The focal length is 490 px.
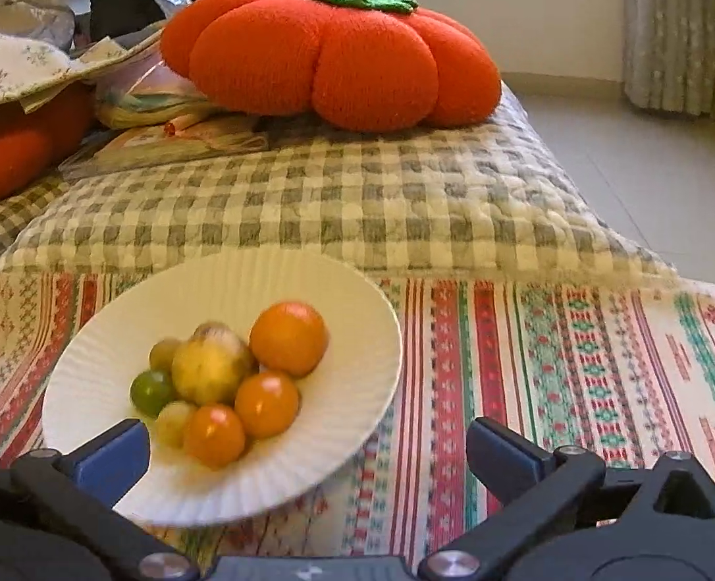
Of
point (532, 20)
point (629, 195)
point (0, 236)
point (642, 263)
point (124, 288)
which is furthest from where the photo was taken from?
point (532, 20)

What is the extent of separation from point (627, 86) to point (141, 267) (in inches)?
85.70

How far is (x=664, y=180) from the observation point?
134.6 centimetres

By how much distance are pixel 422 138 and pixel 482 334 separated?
0.212m

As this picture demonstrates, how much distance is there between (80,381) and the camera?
0.881 ft

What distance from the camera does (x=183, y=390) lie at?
258 millimetres

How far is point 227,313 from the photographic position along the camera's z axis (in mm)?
327

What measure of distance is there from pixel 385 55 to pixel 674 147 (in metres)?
1.688

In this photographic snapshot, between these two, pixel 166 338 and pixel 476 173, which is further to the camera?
pixel 476 173

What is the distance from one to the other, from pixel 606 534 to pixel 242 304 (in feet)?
0.970

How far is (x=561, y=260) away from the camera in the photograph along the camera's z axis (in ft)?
1.094

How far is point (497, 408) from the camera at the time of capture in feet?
0.900

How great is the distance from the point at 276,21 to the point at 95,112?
347 millimetres

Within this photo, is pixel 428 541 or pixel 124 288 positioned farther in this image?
pixel 124 288

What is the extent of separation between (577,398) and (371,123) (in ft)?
0.957

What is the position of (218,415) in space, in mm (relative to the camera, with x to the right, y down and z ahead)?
(-66, 60, 224)

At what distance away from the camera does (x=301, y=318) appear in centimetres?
26.9

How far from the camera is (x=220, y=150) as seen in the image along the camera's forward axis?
46.8 centimetres

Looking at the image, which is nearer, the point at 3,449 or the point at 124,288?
the point at 3,449

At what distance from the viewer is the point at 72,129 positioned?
0.557 m

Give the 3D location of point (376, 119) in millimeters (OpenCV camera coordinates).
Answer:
(20, -154, 424)

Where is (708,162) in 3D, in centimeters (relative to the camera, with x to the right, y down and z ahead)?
(131.7, -47.9, 143.0)

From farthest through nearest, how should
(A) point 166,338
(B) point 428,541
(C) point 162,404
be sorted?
(A) point 166,338, (C) point 162,404, (B) point 428,541
